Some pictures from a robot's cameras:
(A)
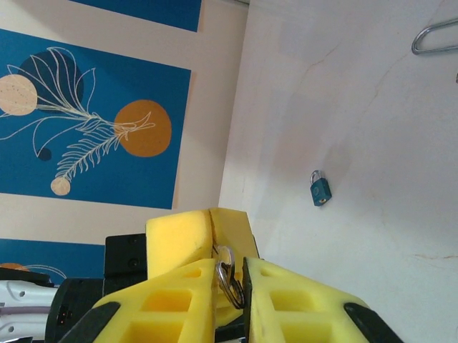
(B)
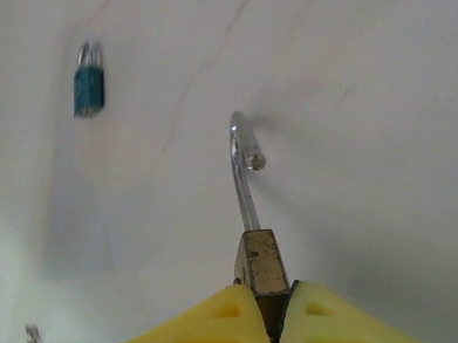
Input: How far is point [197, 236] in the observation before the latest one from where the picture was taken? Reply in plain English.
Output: Looks like 107 millimeters.
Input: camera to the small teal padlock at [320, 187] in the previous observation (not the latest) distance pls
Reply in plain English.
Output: About 323 millimeters from the camera.
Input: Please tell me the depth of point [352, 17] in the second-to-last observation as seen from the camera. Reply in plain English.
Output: It's 319 millimeters away.
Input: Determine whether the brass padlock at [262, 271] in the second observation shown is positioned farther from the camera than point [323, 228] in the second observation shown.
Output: No.
